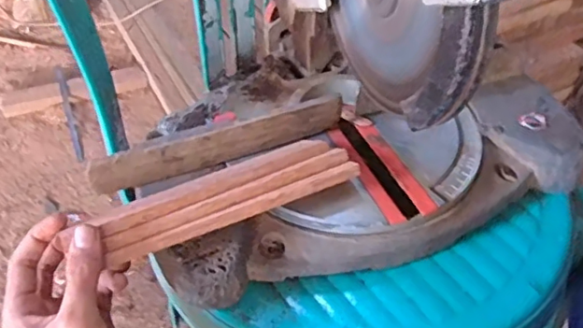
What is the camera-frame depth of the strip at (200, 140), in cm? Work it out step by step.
Edge pixels: (87, 179), (340, 111)
True size across the view: about 21.8 cm
Size in the image = sqrt((340 - 87)^2 + (179 - 111)^2) = 262 px
Focal length: about 560 px
Distance from the camera = focal length * true size / size in the image = 560 * 21.8 / 262 = 46.6 cm
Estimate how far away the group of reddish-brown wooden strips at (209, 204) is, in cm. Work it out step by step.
Edge pixels: (105, 243), (344, 151)
True size across the view: about 19.3 cm
Size in the image = sqrt((344 - 105)^2 + (243 - 151)^2) = 256 px
Distance from the camera = focal length * true size / size in the image = 560 * 19.3 / 256 = 42.2 cm
